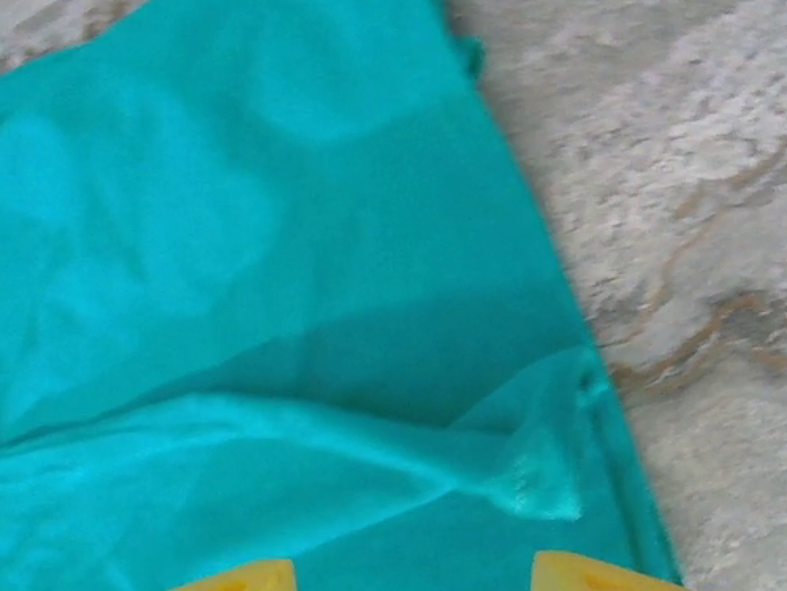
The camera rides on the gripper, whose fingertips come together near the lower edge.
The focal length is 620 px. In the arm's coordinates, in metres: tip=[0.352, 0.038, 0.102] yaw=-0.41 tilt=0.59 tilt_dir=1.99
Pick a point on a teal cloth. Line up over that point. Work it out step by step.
Teal cloth: at (238, 309)
Going straight down, the gripper lands at: (498, 508)
Offset right in the picture: about -0.106 m
Offset up in the picture: about 0.044 m
Picture right, in the arm's axes = (cos(yaw), sin(yaw)) = (cos(-0.41), sin(-0.41)) = (0.917, -0.399)
Picture up, in the arm's axes = (-sin(yaw), cos(yaw)) = (0.399, 0.917)
Move = offset right * picture right + offset up * picture up = -0.106 * (0.917, -0.399) + 0.044 * (0.399, 0.917) = (-0.080, 0.083) m
Target = tip + move = (0.352, 0.038) + (-0.080, 0.083) = (0.272, 0.121) m
Distance to move = sqrt((-0.080)^2 + 0.083^2) = 0.115 m
Already lined up (within 0.02 m)? 0.115 >= 0.02, so no
